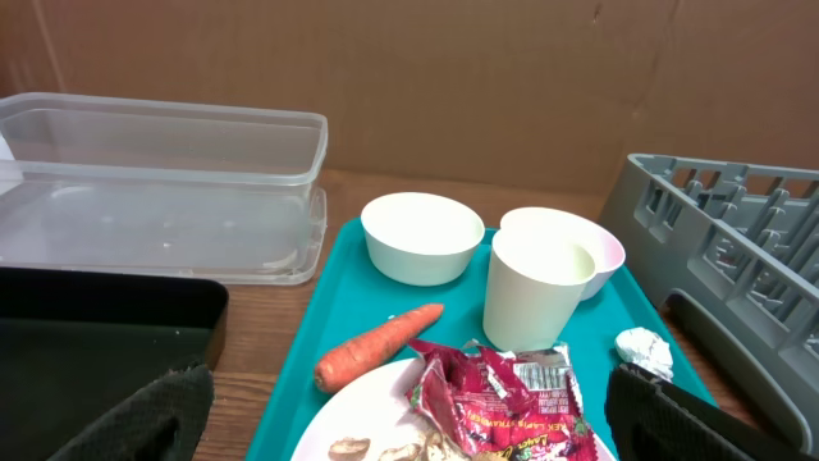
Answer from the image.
From the camera's view, which of the two is not the rightmost: the cup or the carrot? The carrot.
If the cup were moved farther out on its current side of the gripper, which way would it go in the image, left or right? Right.
Which of the carrot or the cup would a wiper moving upward from the image's bottom border reach sooner? The carrot.
